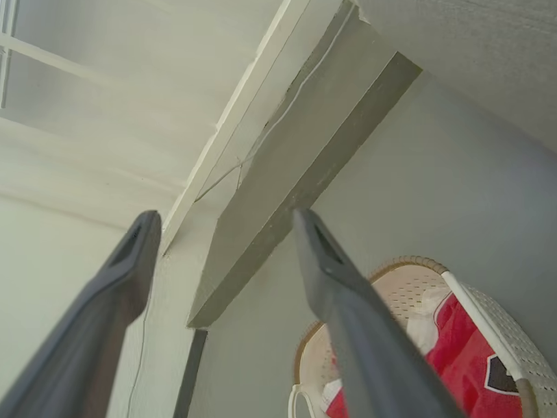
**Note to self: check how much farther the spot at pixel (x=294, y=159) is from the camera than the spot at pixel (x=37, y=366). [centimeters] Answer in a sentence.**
The spot at pixel (x=294, y=159) sits deeper in the scene than the spot at pixel (x=37, y=366), by 77.6 cm.

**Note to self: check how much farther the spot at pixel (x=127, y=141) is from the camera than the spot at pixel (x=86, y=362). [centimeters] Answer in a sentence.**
The spot at pixel (x=127, y=141) sits deeper in the scene than the spot at pixel (x=86, y=362), by 91.9 cm.

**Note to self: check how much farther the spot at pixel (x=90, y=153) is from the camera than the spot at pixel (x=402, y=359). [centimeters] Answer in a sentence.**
The spot at pixel (x=90, y=153) sits deeper in the scene than the spot at pixel (x=402, y=359), by 82.7 cm.

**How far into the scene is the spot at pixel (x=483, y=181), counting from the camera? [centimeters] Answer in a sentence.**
The depth at the spot at pixel (x=483, y=181) is 52.0 cm.

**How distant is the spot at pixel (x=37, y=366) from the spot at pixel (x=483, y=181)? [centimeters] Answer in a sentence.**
The Euclidean distance from the spot at pixel (x=483, y=181) to the spot at pixel (x=37, y=366) measures 57.3 cm.

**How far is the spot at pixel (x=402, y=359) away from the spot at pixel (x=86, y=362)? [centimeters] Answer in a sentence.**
Measured point to point, the spot at pixel (x=402, y=359) and the spot at pixel (x=86, y=362) are 5.9 cm apart.

